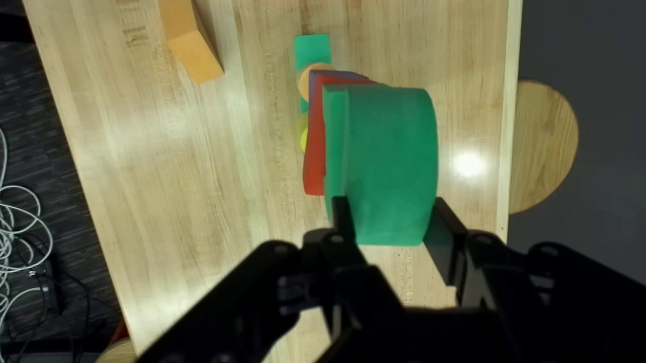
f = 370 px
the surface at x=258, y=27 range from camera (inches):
18.3
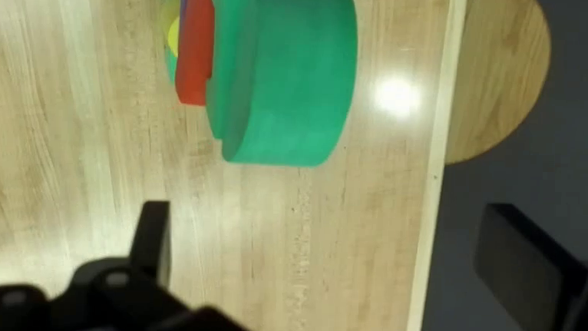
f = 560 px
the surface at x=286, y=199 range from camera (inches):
25.3
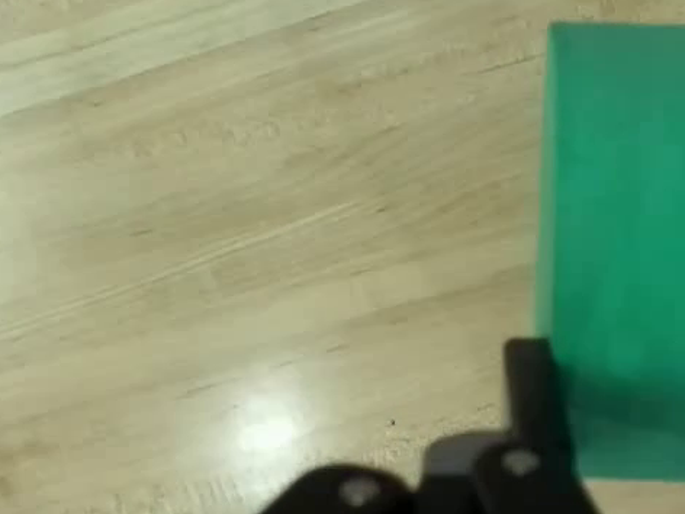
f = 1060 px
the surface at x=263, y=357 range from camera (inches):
20.6
